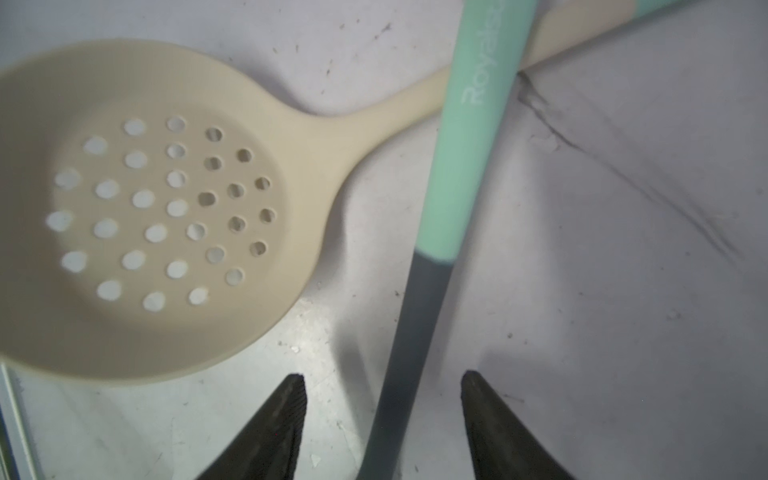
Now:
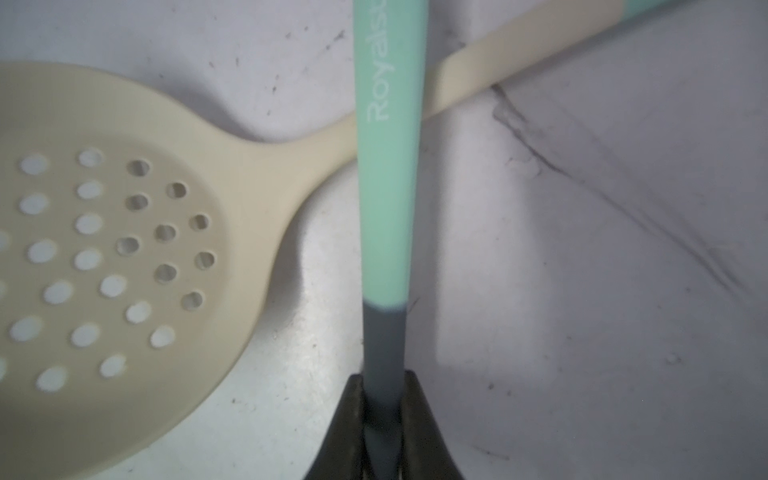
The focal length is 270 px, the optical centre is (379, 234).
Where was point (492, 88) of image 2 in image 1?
[518, 74]
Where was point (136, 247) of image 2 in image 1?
[213, 201]
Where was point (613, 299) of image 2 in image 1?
[620, 260]
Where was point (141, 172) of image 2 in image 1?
[215, 138]
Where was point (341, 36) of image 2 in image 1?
[388, 28]
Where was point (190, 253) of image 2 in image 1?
[255, 209]
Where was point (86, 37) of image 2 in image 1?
[169, 26]
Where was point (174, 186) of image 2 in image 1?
[242, 152]
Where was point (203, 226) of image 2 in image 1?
[265, 187]
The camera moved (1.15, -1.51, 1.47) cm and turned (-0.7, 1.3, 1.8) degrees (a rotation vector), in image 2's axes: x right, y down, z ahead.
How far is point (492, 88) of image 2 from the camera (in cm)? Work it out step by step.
Same point in image 1: (518, 74)
Lens distortion: small, but non-square pixels can throw off triangulation
Depth ≈ 8.9 cm
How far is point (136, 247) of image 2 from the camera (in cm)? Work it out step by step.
Same point in image 1: (213, 201)
Lens distortion: small
With the camera's turn undone = (213, 201) rotated by (0.7, -1.3, -1.8) degrees = (203, 203)
Disparity in x = 203 − 136 = 67 px
Pixels from centre = 203 − 379 = -176 px
Depth = (focal length × move right − pixels from centre × move ahead) ÷ disparity = (270 × 1.15 − (-176) × 1.47) ÷ 67 = (310.5 − (-258.72)) ÷ 67 = 569.22 ÷ 67 = 8.5 cm
